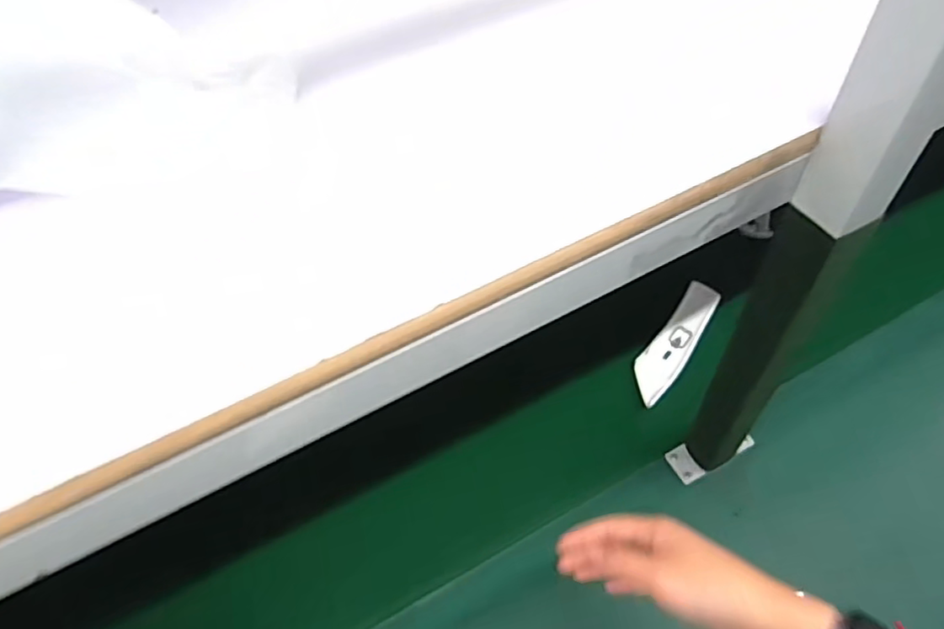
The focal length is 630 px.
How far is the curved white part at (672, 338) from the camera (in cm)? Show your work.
Endpoints: (714, 289), (638, 393)
Real size ~ 16.5 cm
Apparent size = sqrt((714 - 638)**2 + (393 - 289)**2) = 129 px
Depth = focal length * real size / apparent size = 630 * 16.5 / 129 = 80.6 cm
